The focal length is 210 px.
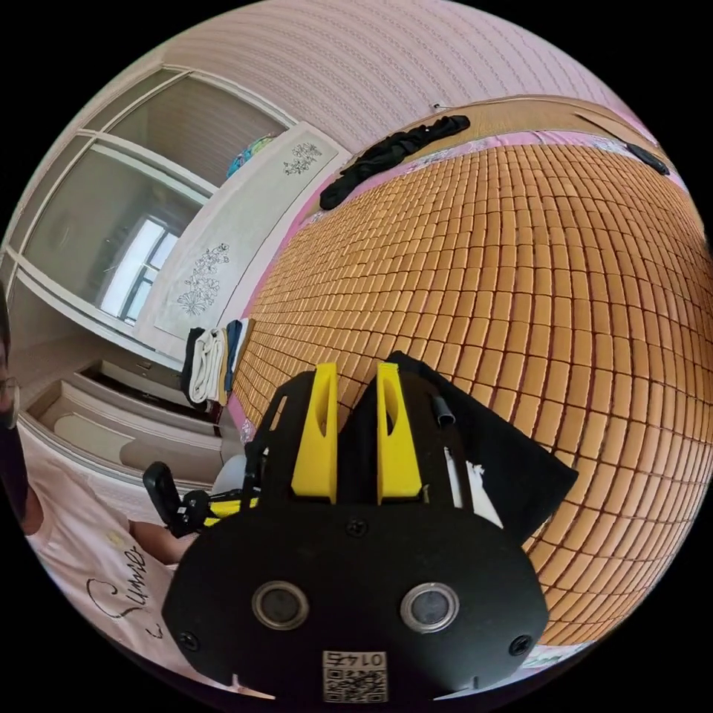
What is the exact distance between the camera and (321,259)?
0.501 meters

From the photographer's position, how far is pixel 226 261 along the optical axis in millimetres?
803

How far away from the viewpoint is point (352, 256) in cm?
39.8

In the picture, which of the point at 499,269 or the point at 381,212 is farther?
the point at 381,212

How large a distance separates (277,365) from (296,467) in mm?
398

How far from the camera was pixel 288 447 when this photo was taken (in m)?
0.069

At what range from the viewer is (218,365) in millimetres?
581

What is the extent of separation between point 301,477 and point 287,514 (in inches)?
0.59

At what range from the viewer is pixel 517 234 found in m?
0.181

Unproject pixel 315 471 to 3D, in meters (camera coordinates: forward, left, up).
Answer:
(0.062, 0.014, -0.035)

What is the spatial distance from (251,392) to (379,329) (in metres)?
0.386

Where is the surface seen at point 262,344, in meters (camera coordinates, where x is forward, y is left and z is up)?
(0.547, 0.267, 0.052)

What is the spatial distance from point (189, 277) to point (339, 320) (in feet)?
2.876

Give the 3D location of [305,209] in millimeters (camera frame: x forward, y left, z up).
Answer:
(932, 283, 842)

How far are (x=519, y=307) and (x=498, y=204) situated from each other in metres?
0.181

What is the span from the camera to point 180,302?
2.326 feet

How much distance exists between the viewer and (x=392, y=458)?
66 mm

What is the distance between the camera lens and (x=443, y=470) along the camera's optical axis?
2.41 inches

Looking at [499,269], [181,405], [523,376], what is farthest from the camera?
[181,405]

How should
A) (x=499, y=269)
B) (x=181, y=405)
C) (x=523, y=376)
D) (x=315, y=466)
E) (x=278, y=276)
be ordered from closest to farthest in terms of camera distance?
1. (x=315, y=466)
2. (x=523, y=376)
3. (x=499, y=269)
4. (x=278, y=276)
5. (x=181, y=405)

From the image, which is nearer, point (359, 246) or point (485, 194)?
point (485, 194)

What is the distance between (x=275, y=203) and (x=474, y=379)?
1239 mm

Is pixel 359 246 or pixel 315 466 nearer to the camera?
pixel 315 466
